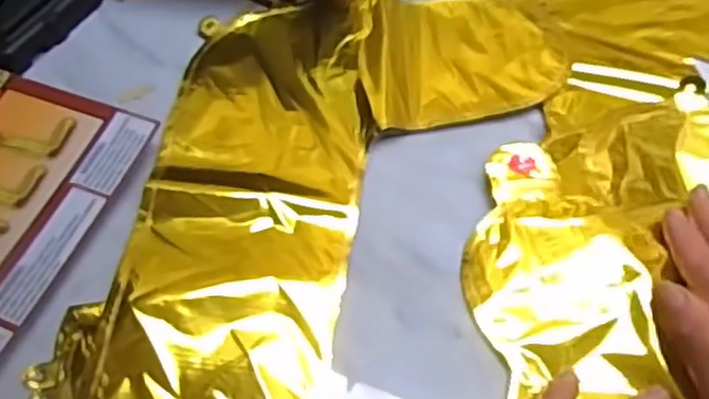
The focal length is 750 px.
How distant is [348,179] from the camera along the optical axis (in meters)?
0.448

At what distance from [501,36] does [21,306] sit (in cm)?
34.9

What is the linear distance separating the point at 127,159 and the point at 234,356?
0.148 metres

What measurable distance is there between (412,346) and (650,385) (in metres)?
0.115

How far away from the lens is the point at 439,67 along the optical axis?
1.643 feet

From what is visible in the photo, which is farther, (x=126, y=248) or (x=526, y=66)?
(x=526, y=66)

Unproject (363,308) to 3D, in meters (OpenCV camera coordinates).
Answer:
(0.003, 0.059, 0.399)

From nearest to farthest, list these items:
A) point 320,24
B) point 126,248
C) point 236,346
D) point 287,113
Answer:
point 236,346 → point 126,248 → point 287,113 → point 320,24

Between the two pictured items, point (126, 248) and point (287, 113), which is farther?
point (287, 113)

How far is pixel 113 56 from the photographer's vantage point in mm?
518

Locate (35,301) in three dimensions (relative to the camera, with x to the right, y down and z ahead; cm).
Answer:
(-17.4, 5.5, 38.6)

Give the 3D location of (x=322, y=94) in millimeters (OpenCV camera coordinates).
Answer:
(-23, -65, 484)

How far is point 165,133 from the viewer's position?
471 millimetres

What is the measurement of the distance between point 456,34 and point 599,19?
4.28 inches

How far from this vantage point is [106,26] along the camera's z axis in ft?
1.757

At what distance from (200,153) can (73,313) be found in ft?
0.413

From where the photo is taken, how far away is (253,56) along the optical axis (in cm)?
50.8

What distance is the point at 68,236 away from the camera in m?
0.412

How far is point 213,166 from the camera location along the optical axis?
0.449 m

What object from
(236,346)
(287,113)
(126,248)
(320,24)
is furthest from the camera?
(320,24)

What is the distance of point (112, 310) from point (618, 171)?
11.85 inches

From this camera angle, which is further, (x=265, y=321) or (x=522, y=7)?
(x=522, y=7)

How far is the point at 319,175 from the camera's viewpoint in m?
0.447
